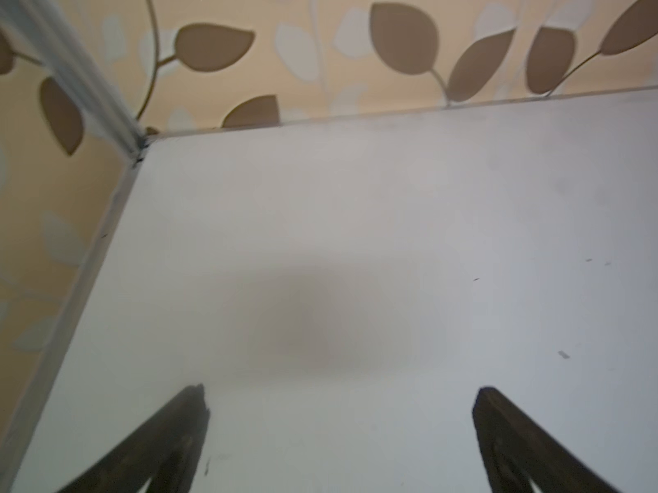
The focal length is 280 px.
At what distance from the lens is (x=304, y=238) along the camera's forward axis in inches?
12.38

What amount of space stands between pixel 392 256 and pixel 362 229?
0.149 ft

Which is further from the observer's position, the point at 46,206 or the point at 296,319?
the point at 46,206

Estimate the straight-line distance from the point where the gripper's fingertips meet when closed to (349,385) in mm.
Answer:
155

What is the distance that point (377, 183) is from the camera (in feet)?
1.134

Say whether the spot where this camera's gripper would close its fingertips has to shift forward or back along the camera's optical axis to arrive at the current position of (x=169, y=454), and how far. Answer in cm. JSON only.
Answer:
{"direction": "back", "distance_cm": 1.7}

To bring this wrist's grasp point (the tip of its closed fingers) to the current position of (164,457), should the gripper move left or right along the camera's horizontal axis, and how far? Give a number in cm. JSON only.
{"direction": "left", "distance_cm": 4.8}

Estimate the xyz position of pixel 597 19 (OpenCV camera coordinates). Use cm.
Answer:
(35.5, -28.0, 34.7)

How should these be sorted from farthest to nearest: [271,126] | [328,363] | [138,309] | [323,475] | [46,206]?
[271,126], [46,206], [138,309], [328,363], [323,475]

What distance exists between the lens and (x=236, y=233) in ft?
1.069

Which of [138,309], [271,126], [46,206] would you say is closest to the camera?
[138,309]

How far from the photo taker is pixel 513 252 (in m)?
0.283

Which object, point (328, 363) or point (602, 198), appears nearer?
point (328, 363)

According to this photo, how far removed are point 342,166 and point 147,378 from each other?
0.983 feet

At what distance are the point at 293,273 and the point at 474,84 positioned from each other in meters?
0.383

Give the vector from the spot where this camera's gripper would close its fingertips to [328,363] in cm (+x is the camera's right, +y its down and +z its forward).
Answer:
(-0.4, 4.8, 15.1)

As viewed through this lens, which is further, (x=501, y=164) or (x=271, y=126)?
(x=271, y=126)

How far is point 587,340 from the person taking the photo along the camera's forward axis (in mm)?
235

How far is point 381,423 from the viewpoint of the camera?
221 millimetres

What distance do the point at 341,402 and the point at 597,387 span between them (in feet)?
0.692

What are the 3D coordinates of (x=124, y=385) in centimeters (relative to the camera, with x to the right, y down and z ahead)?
(-18.2, 11.6, 25.4)

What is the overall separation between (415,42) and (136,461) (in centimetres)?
45.6

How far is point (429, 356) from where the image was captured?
24.1 centimetres

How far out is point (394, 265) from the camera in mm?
288

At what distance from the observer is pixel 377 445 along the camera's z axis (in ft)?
0.702

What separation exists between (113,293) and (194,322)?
0.100m

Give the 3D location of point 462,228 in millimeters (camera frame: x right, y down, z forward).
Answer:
(150, -19, 302)
